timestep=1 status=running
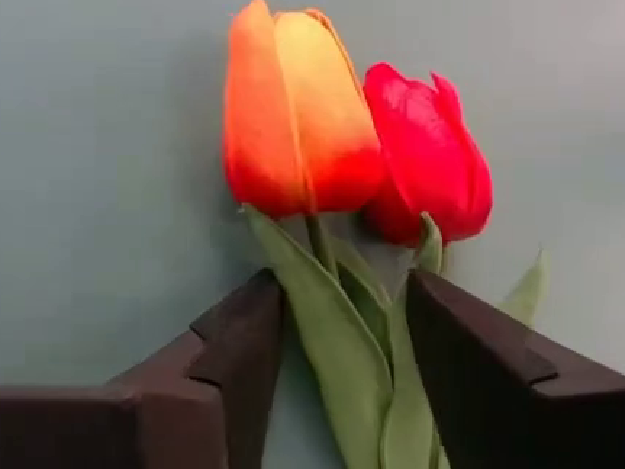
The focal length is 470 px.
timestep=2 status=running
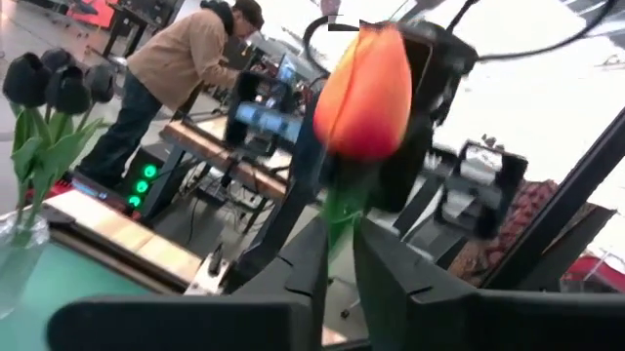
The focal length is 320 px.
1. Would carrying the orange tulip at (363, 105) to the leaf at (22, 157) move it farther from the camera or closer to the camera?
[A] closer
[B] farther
B
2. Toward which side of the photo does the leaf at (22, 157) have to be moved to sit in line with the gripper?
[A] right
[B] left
A
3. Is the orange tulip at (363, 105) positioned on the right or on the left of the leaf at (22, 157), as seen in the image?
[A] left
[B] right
B
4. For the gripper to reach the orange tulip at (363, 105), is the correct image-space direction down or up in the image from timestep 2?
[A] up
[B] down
A
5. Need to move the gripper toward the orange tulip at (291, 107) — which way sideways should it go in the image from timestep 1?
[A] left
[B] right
A
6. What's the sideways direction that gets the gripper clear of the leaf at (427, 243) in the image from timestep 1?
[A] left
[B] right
A
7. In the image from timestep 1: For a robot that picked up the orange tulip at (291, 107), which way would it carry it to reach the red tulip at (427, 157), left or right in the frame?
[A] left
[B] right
B
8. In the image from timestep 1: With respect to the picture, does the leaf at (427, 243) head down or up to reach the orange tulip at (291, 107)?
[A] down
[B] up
B
